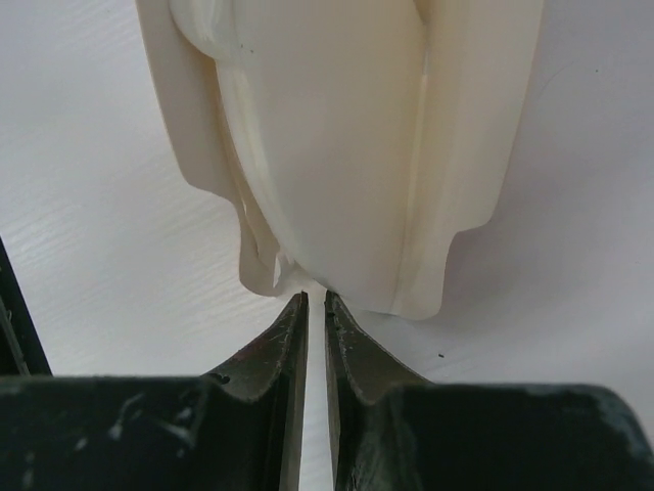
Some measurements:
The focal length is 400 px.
Could you estimate how far the point at [159, 314] is from the camera?
(A) 18 cm (B) 39 cm
Answer:
A
Between the point at [122, 322] and the point at [195, 443], which is further from where the shot was taken?
(A) the point at [122, 322] (B) the point at [195, 443]
Answer:
A
How far does the point at [159, 314] sit from the point at [120, 354]?
Answer:
3 cm.
depth from camera for the point at [120, 354]
(A) 10 cm (B) 19 cm
Answer:
B
Could you check if the point at [338, 273] is closer to the camera than 6 cm?
(A) Yes (B) No
Answer:
B
Which is the more faraway one, the point at [536, 347] or the point at [72, 220]?
(A) the point at [72, 220] (B) the point at [536, 347]
Answer:
A
